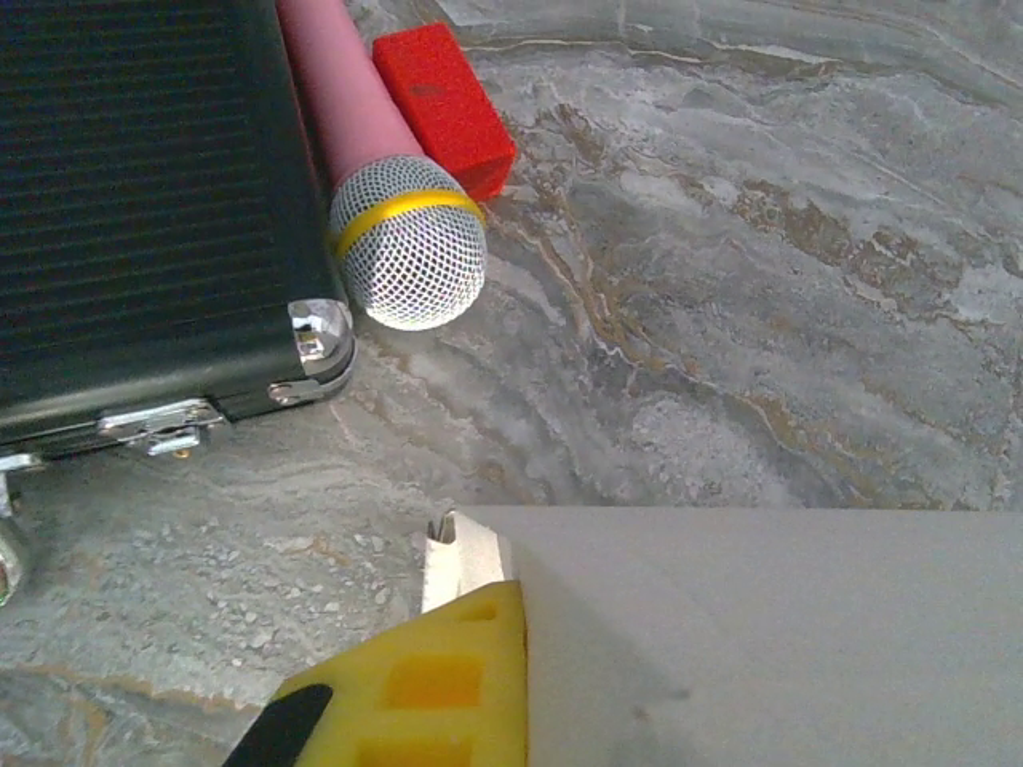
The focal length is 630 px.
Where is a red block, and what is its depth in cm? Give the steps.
Location: (445, 109)
Edges: (403, 31), (496, 195)
Span in pixels = sqrt((496 - 403)^2 + (195 - 31)^2) = 189 px
Physical span ≈ 6.7 cm
Depth = focal length * physical span / span in pixels = 630 * 6.7 / 189 = 22.3 cm
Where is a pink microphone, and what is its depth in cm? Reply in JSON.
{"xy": [402, 224], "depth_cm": 18.6}
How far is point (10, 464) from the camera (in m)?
0.162
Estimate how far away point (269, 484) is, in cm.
20.6
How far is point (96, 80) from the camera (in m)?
0.159
